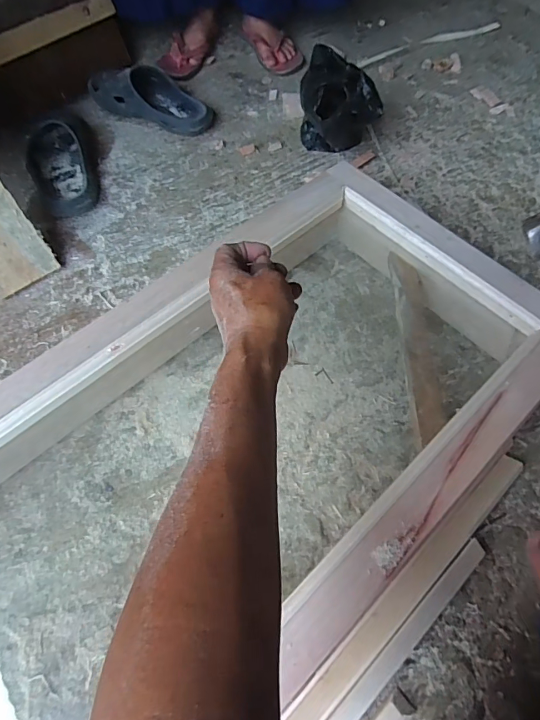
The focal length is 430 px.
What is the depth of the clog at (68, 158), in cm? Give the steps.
Opposite edges: (63, 112), (63, 218)
Physical size ≈ 19.9 cm
Size in pixels = 218 - 112 = 106 px
Depth = focal length · physical size / size in pixels = 430 · 19.9 / 106 = 80.7 cm
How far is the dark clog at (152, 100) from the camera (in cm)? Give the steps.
Opposite edges: (90, 79), (216, 118)
Physical size ≈ 27.4 cm
Size in pixels = √((216 - 90)² + (118 - 79)²) = 132 px
Depth = focal length · physical size / size in pixels = 430 · 27.4 / 132 = 89.3 cm
